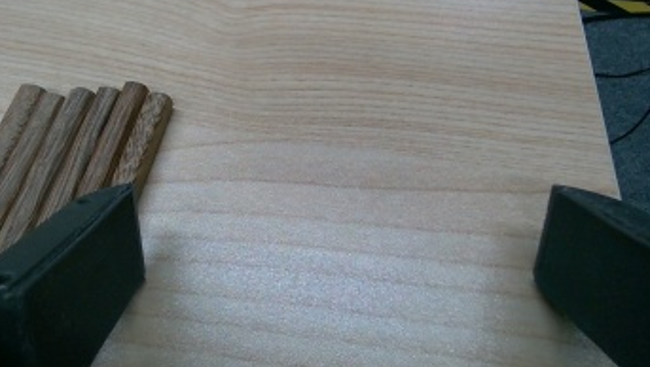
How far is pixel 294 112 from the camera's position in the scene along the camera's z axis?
0.12m

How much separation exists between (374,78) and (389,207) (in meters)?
0.04

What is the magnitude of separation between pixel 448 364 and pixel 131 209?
2.89 inches

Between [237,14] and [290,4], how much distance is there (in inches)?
0.71

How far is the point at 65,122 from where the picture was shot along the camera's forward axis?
103mm

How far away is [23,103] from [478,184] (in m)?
0.12

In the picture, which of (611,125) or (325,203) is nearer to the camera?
(325,203)

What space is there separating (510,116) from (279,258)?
7.7cm

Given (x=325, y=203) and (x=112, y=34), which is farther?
(x=112, y=34)

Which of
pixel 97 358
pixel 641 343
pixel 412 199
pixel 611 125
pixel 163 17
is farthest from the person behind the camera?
pixel 611 125

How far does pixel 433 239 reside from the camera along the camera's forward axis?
10.3cm

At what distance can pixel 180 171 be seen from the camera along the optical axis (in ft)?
0.35

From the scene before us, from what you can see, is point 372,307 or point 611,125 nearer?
point 372,307

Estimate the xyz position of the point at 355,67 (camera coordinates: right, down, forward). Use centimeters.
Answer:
(0.9, -3.5, 12.5)

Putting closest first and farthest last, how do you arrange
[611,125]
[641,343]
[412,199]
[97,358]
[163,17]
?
[641,343]
[97,358]
[412,199]
[163,17]
[611,125]

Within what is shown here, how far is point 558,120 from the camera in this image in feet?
0.40

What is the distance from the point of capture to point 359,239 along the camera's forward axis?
10.2 cm

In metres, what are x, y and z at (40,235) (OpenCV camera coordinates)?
(-0.044, 0.008, 0.061)

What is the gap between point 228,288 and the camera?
95 mm

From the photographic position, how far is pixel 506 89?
0.12 m

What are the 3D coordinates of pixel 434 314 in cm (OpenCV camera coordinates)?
(2.5, 3.0, 9.6)

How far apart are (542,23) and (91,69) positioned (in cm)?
14.4

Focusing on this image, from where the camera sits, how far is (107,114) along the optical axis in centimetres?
10.6
